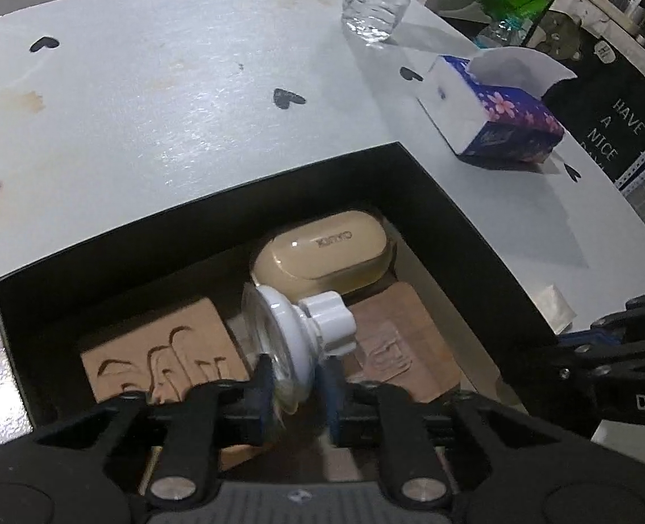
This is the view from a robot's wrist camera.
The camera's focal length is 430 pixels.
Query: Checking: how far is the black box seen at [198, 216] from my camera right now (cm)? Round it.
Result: Along the camera's viewing axis, the black box seen at [198, 216] is 16 centimetres out.
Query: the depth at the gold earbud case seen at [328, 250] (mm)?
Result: In camera coordinates, the gold earbud case seen at [328, 250] has a depth of 192 millimetres.
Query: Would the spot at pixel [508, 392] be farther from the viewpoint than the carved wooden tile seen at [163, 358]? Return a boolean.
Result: true
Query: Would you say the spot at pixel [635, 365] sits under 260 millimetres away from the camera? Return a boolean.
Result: true
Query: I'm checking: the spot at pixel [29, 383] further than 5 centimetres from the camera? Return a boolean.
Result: true
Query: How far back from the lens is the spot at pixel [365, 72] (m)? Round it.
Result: Seen from the camera, the spot at pixel [365, 72] lies at a depth of 0.37 metres.
